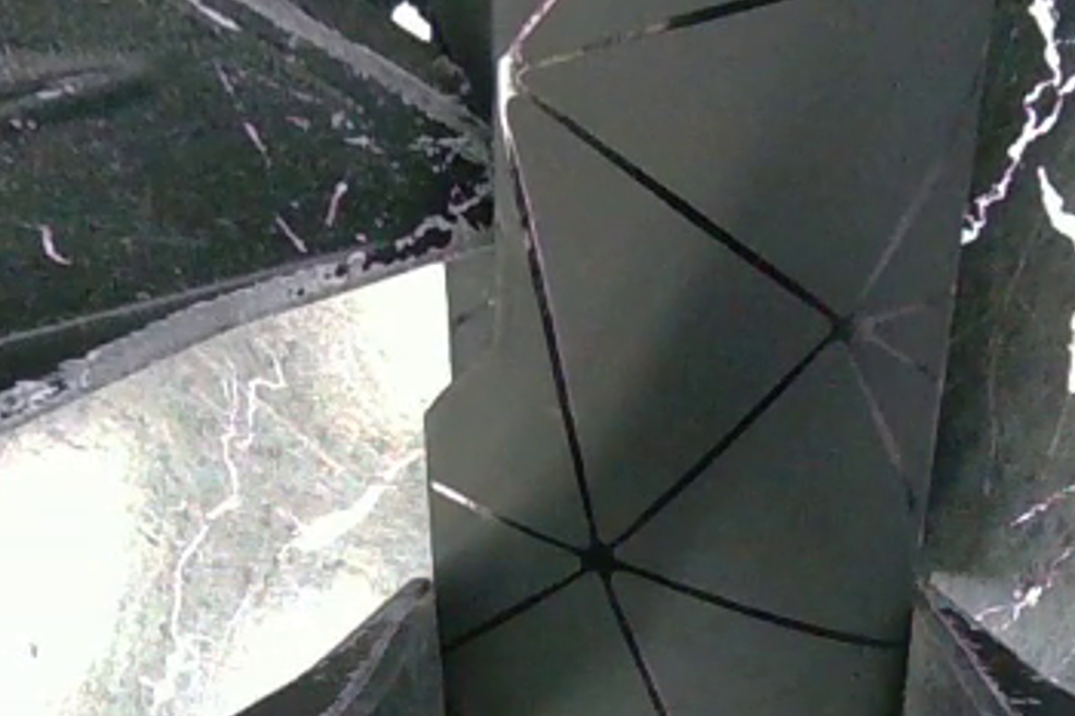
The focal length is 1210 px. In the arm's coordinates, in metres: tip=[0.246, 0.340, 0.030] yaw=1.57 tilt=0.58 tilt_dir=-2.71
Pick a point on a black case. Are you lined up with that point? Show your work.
Black case: pixel (711, 219)
Where the gripper would land: (676, 606)
Error right in the picture ≈ 0.009 m
Error up in the picture ≈ 0.051 m
Picture right, in the arm's axes = (cos(yaw), sin(yaw)) = (cos(1.57), sin(1.57)) = (0.001, 1.000)
Picture up, in the arm's axes = (-sin(yaw), cos(yaw)) = (-1.000, 0.001)
Move = error right · picture right + error up · picture up = 0.009 · (0.001, 1.000) + 0.051 · (-1.000, 0.001) = (-0.051, 0.009) m
Target = tip + move = (0.246, 0.340) + (-0.051, 0.009) = (0.195, 0.349) m
Distance to move = √((-0.051)² + 0.009²) = 0.052 m
Lined up (within 0.02 m)? 0.052 ≥ 0.02, so no
